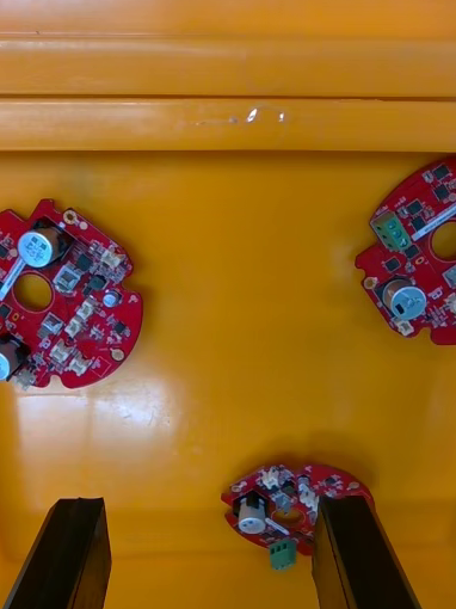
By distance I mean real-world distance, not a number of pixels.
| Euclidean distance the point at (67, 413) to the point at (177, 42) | 20cm. |
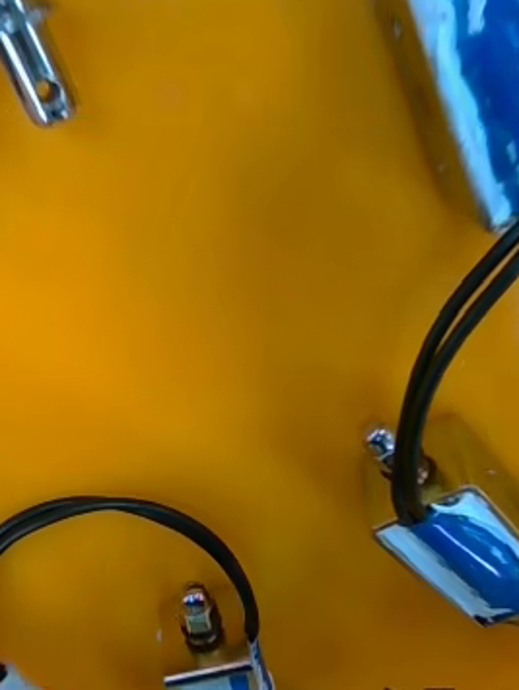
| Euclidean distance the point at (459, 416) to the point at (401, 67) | 5cm. |
